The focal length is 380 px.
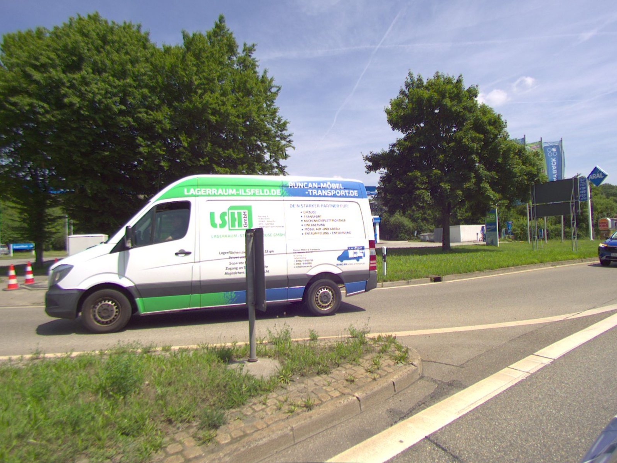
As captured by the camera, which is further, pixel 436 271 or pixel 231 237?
pixel 436 271

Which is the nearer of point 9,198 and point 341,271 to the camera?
point 341,271

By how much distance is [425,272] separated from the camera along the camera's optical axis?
12932mm

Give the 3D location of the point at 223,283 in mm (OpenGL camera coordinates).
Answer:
(-1453, -855, -6587)

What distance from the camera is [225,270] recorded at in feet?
21.9

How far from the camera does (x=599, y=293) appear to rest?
9009 millimetres

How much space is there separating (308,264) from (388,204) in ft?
64.5

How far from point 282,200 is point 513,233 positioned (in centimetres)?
4778

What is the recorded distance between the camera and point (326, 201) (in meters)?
7.45

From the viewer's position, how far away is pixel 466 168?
22607 mm

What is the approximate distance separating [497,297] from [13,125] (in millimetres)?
21999

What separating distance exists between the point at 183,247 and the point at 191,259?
0.77 ft

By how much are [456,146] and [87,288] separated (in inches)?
840

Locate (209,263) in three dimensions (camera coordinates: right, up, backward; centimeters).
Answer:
(-165, -52, -647)

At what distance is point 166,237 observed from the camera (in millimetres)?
6485

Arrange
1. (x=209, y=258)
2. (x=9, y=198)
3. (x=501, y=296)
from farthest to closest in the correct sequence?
1. (x=9, y=198)
2. (x=501, y=296)
3. (x=209, y=258)

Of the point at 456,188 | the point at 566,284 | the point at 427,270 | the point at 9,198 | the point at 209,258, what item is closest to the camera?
the point at 209,258

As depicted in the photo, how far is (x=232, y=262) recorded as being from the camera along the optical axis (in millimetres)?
6698

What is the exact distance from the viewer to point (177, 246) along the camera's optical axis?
21.2ft

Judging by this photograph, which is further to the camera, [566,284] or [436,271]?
[436,271]

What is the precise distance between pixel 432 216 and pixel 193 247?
65.0 metres

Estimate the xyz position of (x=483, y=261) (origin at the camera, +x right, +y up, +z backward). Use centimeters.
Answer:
(721, -119, -1560)

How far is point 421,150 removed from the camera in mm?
23657
